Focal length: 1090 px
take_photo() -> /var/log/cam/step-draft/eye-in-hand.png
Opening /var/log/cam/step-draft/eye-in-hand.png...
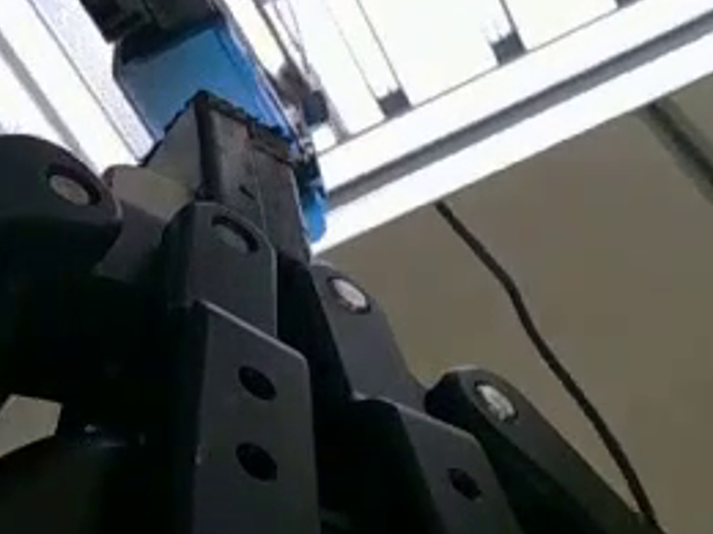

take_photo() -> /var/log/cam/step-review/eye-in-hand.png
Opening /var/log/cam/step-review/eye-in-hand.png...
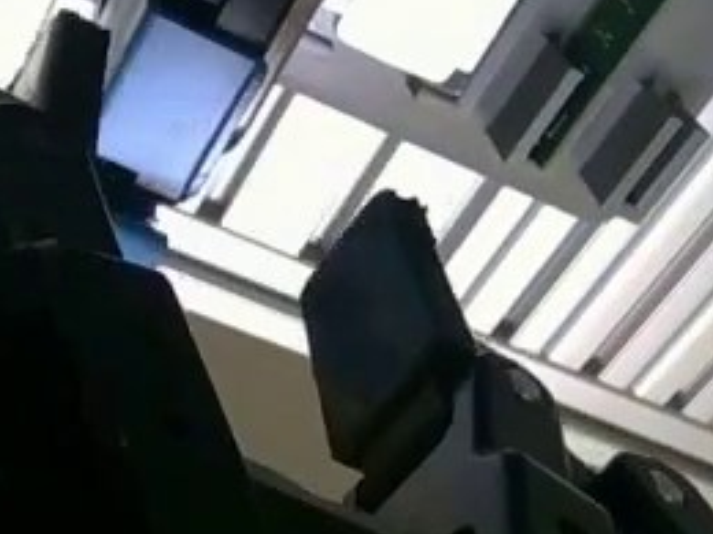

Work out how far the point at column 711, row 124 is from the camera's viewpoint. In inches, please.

15 inches

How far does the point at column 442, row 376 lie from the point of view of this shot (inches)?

5 inches

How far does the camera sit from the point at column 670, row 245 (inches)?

16 inches

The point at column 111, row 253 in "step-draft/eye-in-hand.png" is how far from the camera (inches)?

4 inches

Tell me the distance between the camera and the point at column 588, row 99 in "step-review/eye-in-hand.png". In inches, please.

13 inches

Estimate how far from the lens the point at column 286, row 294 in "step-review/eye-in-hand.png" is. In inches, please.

16 inches

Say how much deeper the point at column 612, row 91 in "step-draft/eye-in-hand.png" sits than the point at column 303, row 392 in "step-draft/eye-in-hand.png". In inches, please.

11 inches

